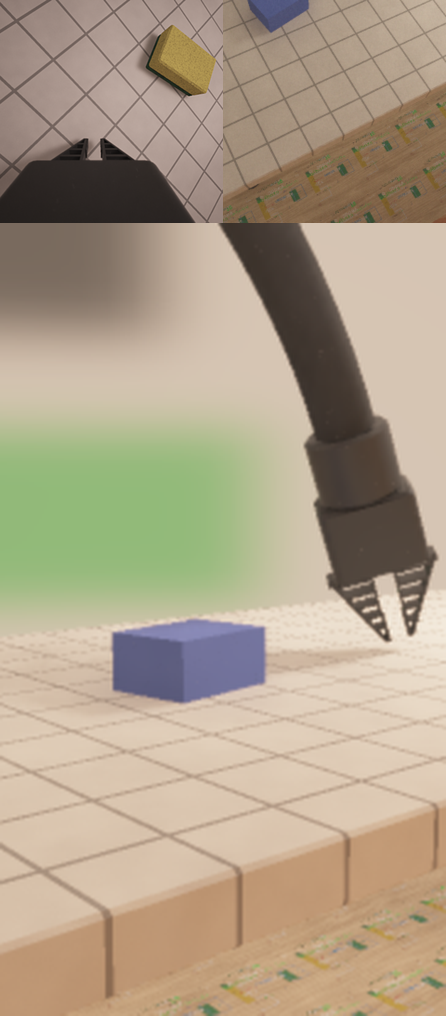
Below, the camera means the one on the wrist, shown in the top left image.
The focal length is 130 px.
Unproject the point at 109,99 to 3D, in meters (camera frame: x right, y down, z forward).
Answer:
(-0.003, -0.016, 0.163)

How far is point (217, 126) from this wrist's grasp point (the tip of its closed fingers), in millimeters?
221

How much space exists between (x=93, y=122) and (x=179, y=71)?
0.425 ft

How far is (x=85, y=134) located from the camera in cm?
14.8

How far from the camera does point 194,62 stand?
0.611ft

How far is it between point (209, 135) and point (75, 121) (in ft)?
0.732

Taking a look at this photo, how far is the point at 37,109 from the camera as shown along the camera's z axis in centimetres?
12.9

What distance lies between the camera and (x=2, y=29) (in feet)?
0.393

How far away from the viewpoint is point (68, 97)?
0.143m

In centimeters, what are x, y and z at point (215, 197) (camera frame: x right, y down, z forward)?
(16.7, 14.0, 22.5)

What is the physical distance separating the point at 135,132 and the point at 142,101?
0.044 meters

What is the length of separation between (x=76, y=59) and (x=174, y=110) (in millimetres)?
160

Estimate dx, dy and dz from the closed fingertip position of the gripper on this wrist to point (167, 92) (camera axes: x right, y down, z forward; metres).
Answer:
(0.102, -0.063, 0.058)

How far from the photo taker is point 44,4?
13.8cm

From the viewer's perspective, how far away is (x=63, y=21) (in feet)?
0.475

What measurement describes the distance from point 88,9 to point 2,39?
0.108 m

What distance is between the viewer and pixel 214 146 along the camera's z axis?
232 millimetres

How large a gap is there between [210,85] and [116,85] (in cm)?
17.6

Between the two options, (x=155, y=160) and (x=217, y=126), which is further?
(x=217, y=126)

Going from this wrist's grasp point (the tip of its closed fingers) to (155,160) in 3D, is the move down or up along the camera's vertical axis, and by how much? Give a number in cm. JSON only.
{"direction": "down", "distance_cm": 3.4}

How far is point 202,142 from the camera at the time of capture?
221 mm

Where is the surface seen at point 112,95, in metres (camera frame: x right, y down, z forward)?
(0.000, -0.021, 0.164)
